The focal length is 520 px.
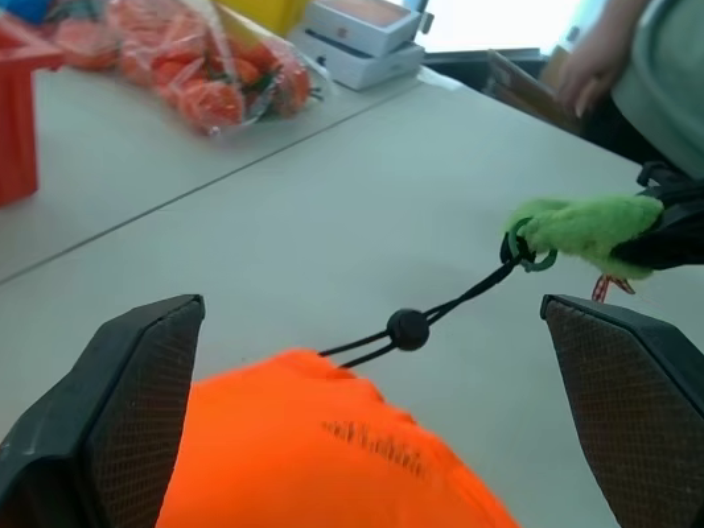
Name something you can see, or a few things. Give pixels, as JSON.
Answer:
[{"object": "cord", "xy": [432, 317]}]

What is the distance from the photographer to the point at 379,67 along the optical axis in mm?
576

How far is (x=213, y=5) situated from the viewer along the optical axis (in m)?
0.402

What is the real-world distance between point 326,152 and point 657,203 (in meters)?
0.263

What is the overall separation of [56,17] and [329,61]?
0.257m

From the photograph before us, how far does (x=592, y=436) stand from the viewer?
88 mm

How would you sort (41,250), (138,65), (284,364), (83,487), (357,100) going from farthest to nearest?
(357,100) → (138,65) → (41,250) → (284,364) → (83,487)

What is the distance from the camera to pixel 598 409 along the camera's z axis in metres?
0.086

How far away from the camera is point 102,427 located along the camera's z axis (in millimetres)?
60

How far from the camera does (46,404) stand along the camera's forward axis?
2.38 inches

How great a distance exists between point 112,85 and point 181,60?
0.072 metres

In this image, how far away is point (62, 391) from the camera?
0.203ft

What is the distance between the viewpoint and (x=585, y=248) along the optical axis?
0.210 meters

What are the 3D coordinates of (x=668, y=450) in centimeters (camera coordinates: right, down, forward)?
(4.1, 2.4, 6.8)

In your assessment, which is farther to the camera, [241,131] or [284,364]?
[241,131]

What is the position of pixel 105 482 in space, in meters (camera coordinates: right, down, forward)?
(-0.030, 0.026, 0.060)

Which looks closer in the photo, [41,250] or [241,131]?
[41,250]

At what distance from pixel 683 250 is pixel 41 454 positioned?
22.6cm
